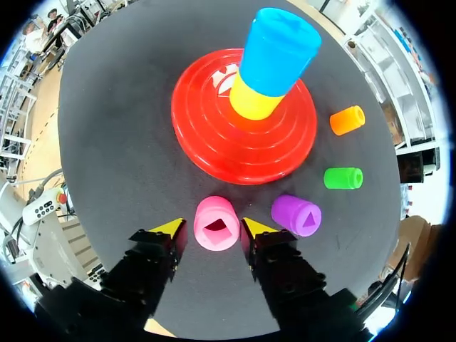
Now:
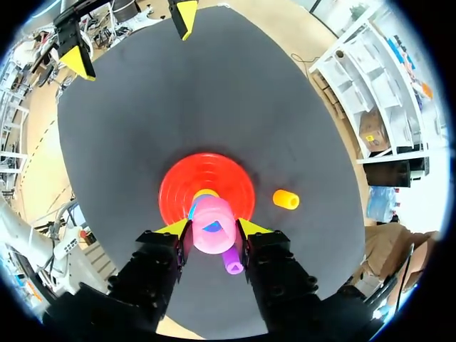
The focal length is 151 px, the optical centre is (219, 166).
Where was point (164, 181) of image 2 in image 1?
[186, 69]
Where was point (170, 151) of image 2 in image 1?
[197, 52]
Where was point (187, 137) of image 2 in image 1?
[220, 43]
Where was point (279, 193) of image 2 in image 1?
[338, 113]
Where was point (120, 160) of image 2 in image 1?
[127, 68]
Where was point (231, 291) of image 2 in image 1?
hidden
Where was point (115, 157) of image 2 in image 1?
[122, 67]
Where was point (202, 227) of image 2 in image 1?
moved
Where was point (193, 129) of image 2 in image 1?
[227, 37]
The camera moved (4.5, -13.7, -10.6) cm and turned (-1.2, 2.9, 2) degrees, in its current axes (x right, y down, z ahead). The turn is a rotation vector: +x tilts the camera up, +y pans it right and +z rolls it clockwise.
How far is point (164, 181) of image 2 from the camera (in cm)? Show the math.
Same point in image 1: (186, 69)
Lens distortion: too large to triangulate
Depth ≈ 24.5 cm
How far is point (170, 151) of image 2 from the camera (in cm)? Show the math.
Same point in image 1: (197, 52)
Lens distortion: too large to triangulate
Depth ≈ 27.0 cm
